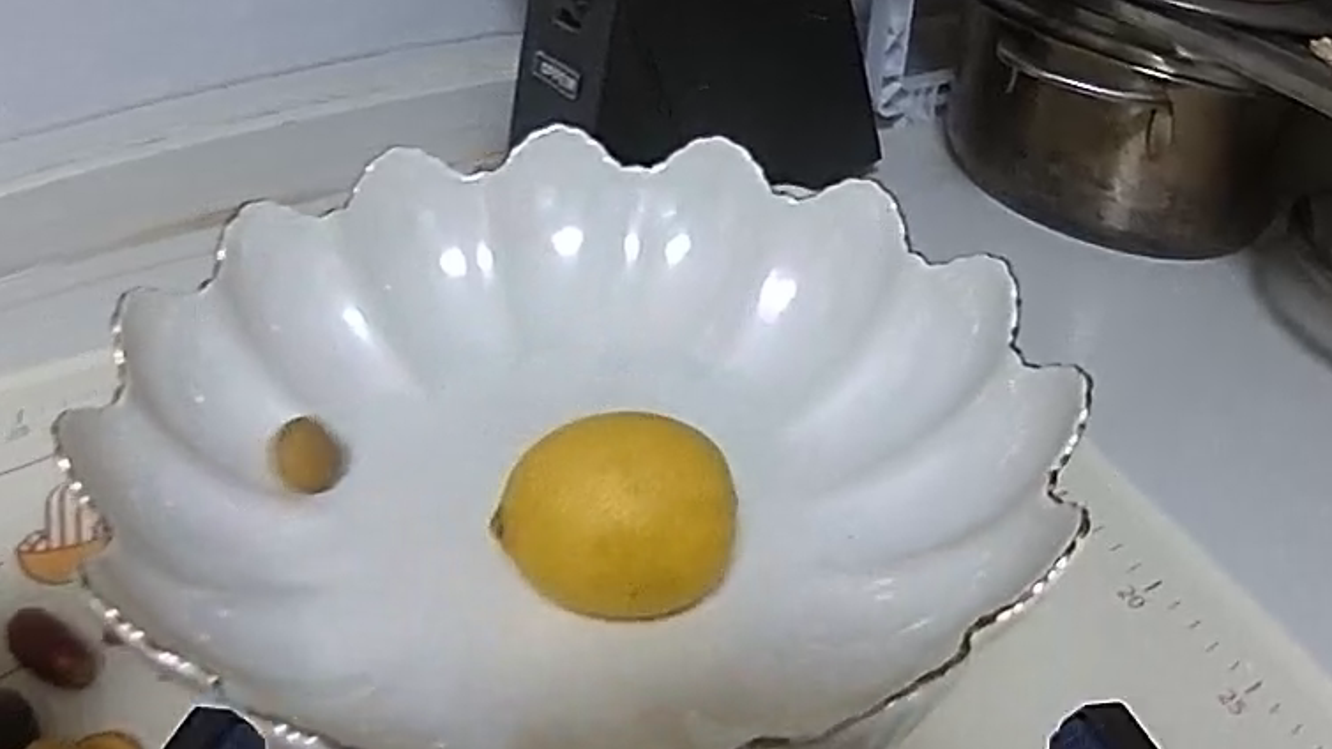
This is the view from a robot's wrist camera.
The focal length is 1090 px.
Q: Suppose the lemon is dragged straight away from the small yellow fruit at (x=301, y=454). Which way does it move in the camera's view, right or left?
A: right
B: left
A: A
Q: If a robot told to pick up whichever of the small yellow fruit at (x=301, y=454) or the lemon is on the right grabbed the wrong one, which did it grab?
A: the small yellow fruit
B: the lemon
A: A
